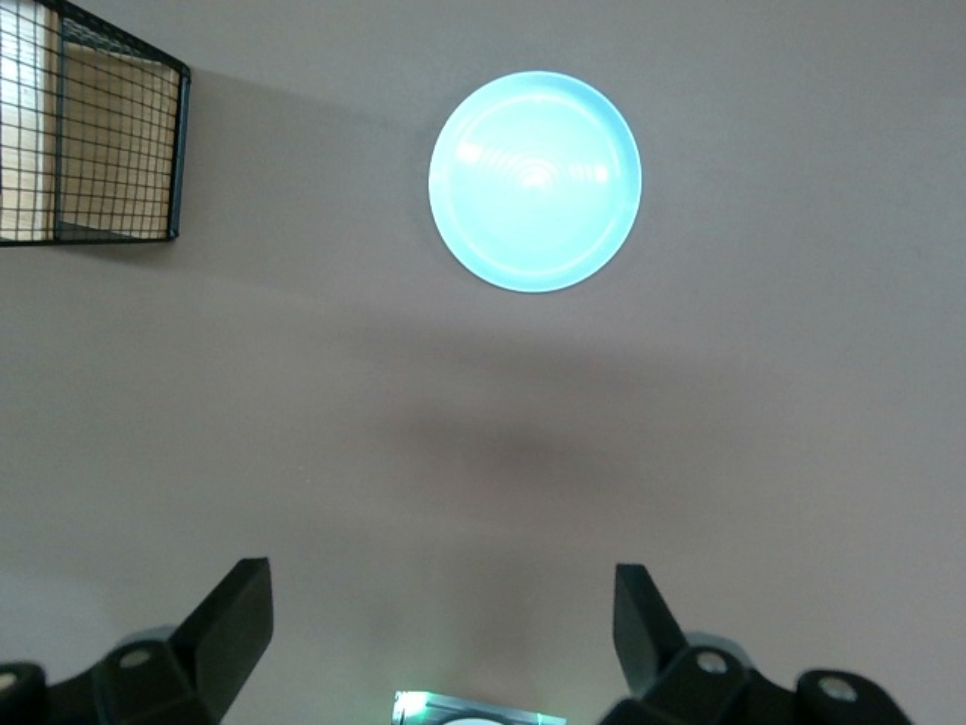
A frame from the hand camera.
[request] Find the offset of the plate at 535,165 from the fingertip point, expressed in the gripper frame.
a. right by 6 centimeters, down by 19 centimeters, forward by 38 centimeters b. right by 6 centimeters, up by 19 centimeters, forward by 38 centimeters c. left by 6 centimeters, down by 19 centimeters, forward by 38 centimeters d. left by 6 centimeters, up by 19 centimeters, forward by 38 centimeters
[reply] b. right by 6 centimeters, up by 19 centimeters, forward by 38 centimeters
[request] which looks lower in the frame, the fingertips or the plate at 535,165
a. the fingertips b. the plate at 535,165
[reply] a. the fingertips
